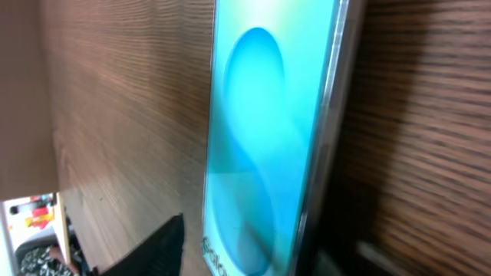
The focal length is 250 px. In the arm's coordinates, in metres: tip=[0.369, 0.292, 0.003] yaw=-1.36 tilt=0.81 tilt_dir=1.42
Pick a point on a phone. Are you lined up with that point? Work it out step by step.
Phone: pixel (285, 39)
Going straight down, the gripper lands at: (245, 227)
Error right in the picture ≈ 0.015 m
Error up in the picture ≈ 0.067 m
Picture right, in the arm's axes = (cos(yaw), sin(yaw)) = (cos(-1.36), sin(-1.36)) = (0.209, -0.978)
Picture up, in the arm's axes = (-sin(yaw), cos(yaw)) = (0.978, 0.209)
Move = error right × picture right + error up × picture up = 0.015 × (0.209, -0.978) + 0.067 × (0.978, 0.209) = (0.069, -0.001) m
New position = tip + move = (0.369, 0.292) + (0.069, -0.001) = (0.438, 0.291) m
Distance to move = √(0.069² + (-0.001)²) = 0.069 m
Lined up (within 0.02 m)? 0.069 ≥ 0.02, so no
